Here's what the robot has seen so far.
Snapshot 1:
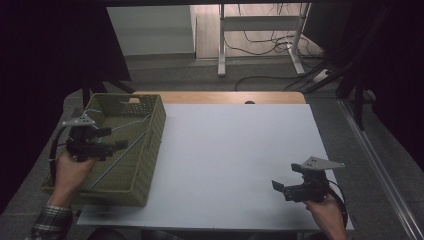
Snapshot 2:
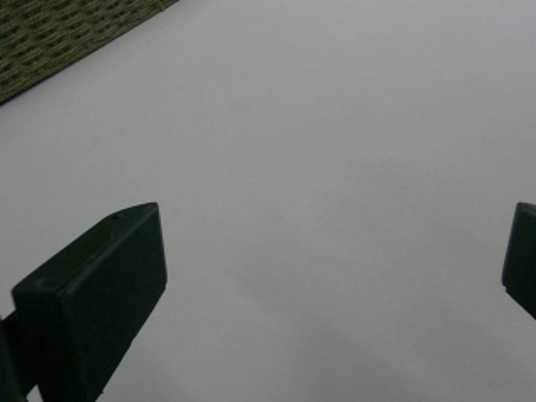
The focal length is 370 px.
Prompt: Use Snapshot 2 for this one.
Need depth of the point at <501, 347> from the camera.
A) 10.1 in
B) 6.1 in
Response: B

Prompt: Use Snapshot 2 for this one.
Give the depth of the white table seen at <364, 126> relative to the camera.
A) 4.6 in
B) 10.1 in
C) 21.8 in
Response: B

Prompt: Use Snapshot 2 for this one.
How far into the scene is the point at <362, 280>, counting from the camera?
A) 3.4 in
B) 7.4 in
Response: B

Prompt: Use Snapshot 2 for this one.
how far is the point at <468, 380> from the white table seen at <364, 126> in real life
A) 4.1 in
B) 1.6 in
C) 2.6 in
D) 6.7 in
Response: D

